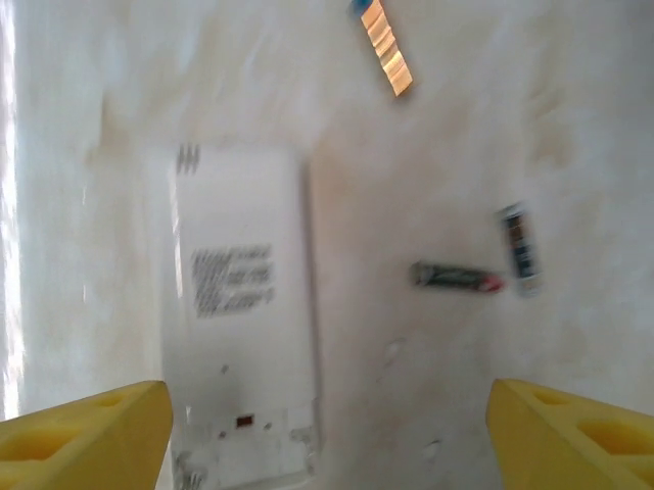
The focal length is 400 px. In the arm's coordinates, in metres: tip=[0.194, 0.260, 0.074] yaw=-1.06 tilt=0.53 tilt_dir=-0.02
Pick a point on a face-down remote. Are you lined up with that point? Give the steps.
Face-down remote: at (240, 306)
Going straight down, the gripper lands at: (285, 347)
Gap right in the picture ≈ -0.016 m
Gap up in the picture ≈ 0.016 m
Picture right, in the arm's axes = (cos(yaw), sin(yaw)) = (cos(-1.06), sin(-1.06)) = (0.489, -0.872)
Picture up, in the arm's axes = (-sin(yaw), cos(yaw)) = (0.872, 0.489)
Move = gap right * picture right + gap up * picture up = -0.016 * (0.489, -0.872) + 0.016 * (0.872, 0.489) = (0.006, 0.022) m
Target = tip + move = (0.194, 0.260) + (0.006, 0.022) = (0.200, 0.282) m
Distance to move = sqrt(0.006^2 + 0.022^2) = 0.023 m
Lined up (within 0.02 m)? 0.023 >= 0.02, so no
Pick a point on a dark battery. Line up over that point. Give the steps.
Dark battery: at (457, 277)
Going straight down, the gripper lands at: (285, 347)
Gap right in the picture ≈ 0.079 m
Gap up in the picture ≈ 0.024 m
Picture right, in the arm's axes = (cos(yaw), sin(yaw)) = (cos(-1.06), sin(-1.06)) = (0.489, -0.872)
Picture up, in the arm's axes = (-sin(yaw), cos(yaw)) = (0.872, 0.489)
Move = gap right * picture right + gap up * picture up = 0.079 * (0.489, -0.872) + 0.024 * (0.872, 0.489) = (0.060, -0.057) m
Target = tip + move = (0.194, 0.260) + (0.060, -0.057) = (0.254, 0.203) m
Distance to move = sqrt(0.060^2 + (-0.057)^2) = 0.083 m
Lined up before moving (within 0.02 m)? 0.083 >= 0.02, so no
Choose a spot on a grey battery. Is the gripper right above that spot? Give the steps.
Grey battery: at (519, 248)
Going straight down, the gripper lands at: (285, 347)
Gap right in the picture ≈ 0.113 m
Gap up in the picture ≈ 0.036 m
Picture right, in the arm's axes = (cos(yaw), sin(yaw)) = (cos(-1.06), sin(-1.06)) = (0.489, -0.872)
Picture up, in the arm's axes = (-sin(yaw), cos(yaw)) = (0.872, 0.489)
Move = gap right * picture right + gap up * picture up = 0.113 * (0.489, -0.872) + 0.036 * (0.872, 0.489) = (0.087, -0.081) m
Target = tip + move = (0.194, 0.260) + (0.087, -0.081) = (0.281, 0.179) m
Distance to move = sqrt(0.087^2 + (-0.081)^2) = 0.119 m
Lined up (within 0.02 m)? 0.119 >= 0.02, so no
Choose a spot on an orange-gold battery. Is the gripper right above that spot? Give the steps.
Orange-gold battery: at (386, 46)
Going straight down, the gripper lands at: (285, 347)
Gap right in the picture ≈ 0.044 m
Gap up in the picture ≈ 0.119 m
Picture right, in the arm's axes = (cos(yaw), sin(yaw)) = (cos(-1.06), sin(-1.06)) = (0.489, -0.872)
Picture up, in the arm's axes = (-sin(yaw), cos(yaw)) = (0.872, 0.489)
Move = gap right * picture right + gap up * picture up = 0.044 * (0.489, -0.872) + 0.119 * (0.872, 0.489) = (0.125, 0.020) m
Target = tip + move = (0.194, 0.260) + (0.125, 0.020) = (0.319, 0.280) m
Distance to move = sqrt(0.125^2 + 0.020^2) = 0.127 m
Lined up (within 0.02 m)? 0.127 >= 0.02, so no
